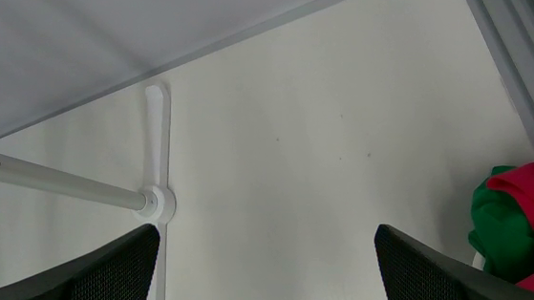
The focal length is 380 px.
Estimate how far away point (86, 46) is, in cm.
52.9
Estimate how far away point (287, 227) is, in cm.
48.2
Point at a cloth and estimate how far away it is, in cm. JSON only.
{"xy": [502, 235], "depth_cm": 31.8}
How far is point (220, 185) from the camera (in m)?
0.522
